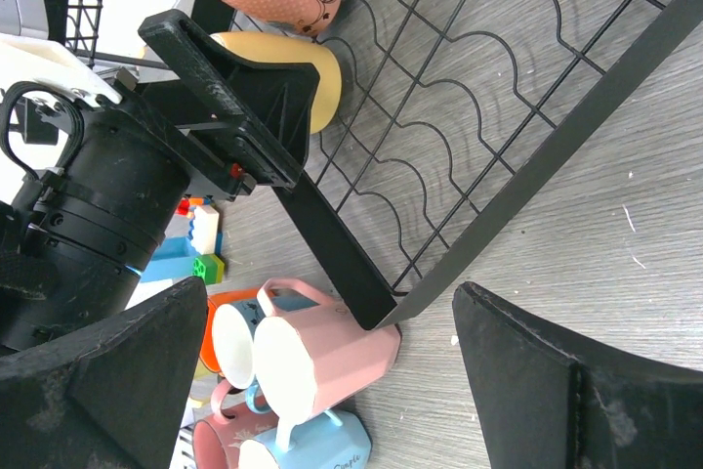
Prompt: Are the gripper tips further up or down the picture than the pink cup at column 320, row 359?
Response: Up

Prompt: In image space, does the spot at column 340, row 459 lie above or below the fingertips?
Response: Below

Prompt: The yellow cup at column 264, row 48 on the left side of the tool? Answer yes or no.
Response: Yes

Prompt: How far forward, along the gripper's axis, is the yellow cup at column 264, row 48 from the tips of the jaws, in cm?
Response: 24.9 cm

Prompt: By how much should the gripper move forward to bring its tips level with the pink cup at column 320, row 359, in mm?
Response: 48 mm

